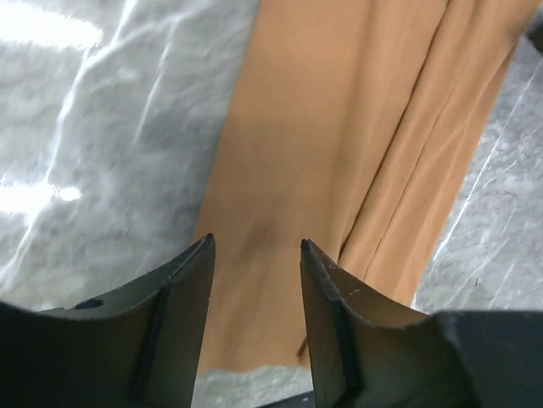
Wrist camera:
> Depth-wise, the spot at column 120, row 373 or the spot at column 166, row 322: which comes first? Reply in plain English.
I'd say the spot at column 120, row 373.
> Which is at a greater distance from the camera, the spot at column 286, row 199 or the spot at column 448, row 140? Reply in plain English.
the spot at column 448, row 140
> In this image, which is closer: the spot at column 494, row 179 or the spot at column 287, row 352? Reply in plain English.
The spot at column 287, row 352 sits closer.
> What's the distance from my viewpoint to the spot at column 366, row 154? A rough figure will do. Reply in plain English.
Estimated at 22 cm.
> How far is the spot at column 286, row 199 from the spot at column 287, row 352? A rough figure will do. Reply in plain English.
Close to 12 cm.
